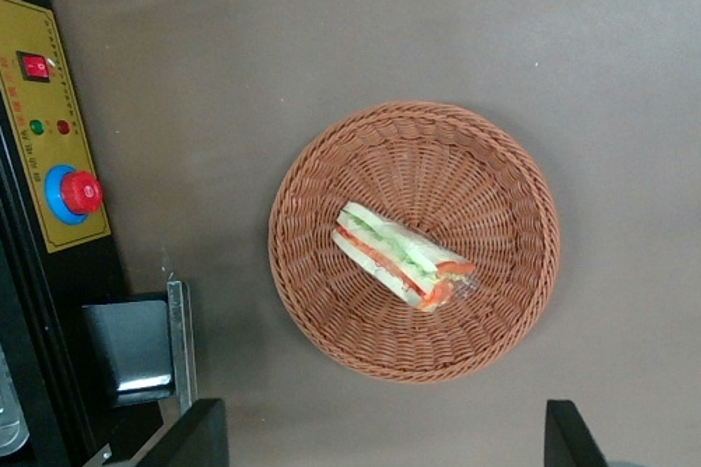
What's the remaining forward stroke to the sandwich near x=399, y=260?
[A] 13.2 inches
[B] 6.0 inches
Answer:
[A]
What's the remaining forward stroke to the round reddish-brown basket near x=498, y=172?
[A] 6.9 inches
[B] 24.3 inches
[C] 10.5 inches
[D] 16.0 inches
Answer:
[D]
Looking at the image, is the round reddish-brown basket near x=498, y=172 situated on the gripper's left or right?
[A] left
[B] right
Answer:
[B]
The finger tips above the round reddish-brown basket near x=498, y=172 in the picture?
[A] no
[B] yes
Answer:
[A]
